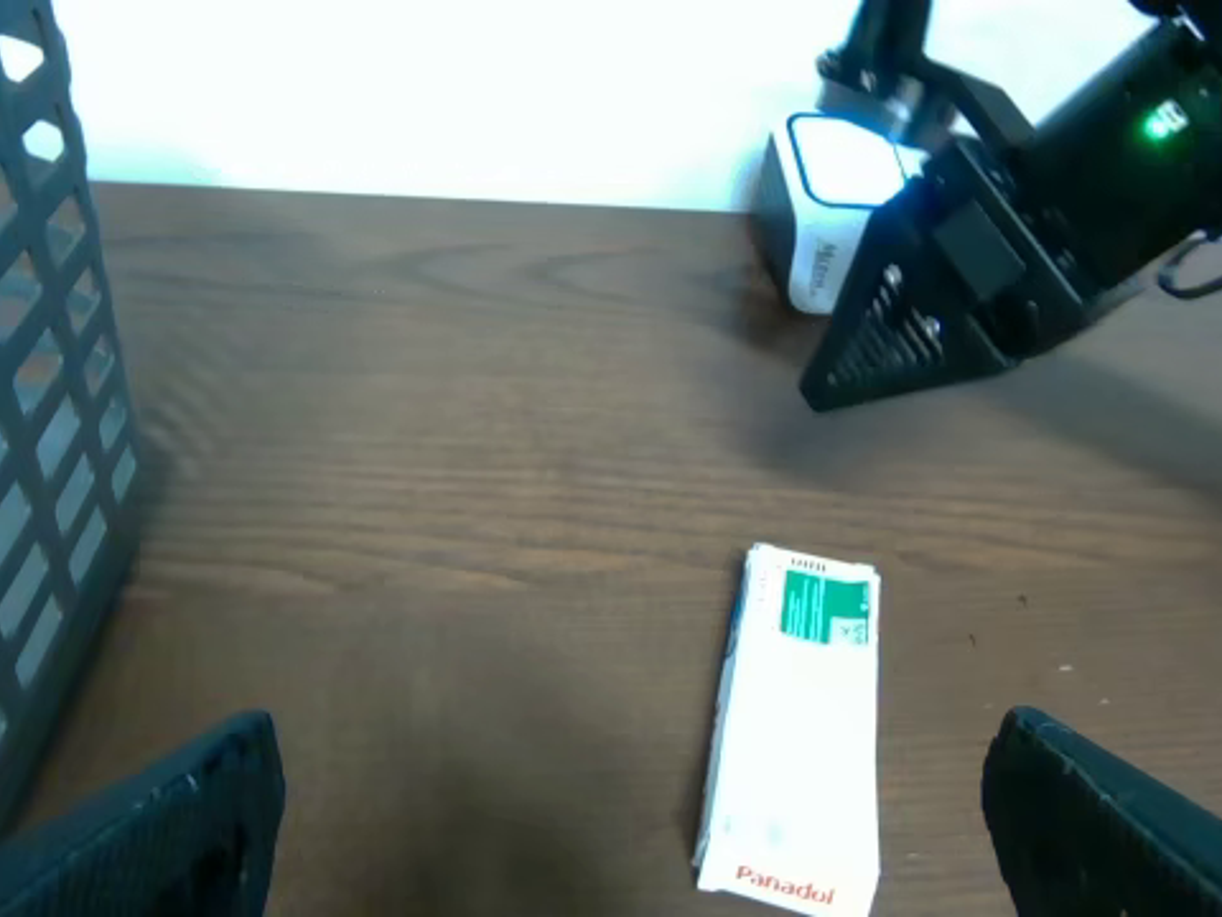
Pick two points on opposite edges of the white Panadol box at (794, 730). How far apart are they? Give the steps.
Real size: about 5.3 cm
Edges: (717, 720), (873, 741)
Size in the image = sqrt((873 - 717)^2 + (741 - 720)^2) = 157 px
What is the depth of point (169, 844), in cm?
7.4
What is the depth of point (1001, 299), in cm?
25.4
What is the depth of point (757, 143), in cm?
58.4
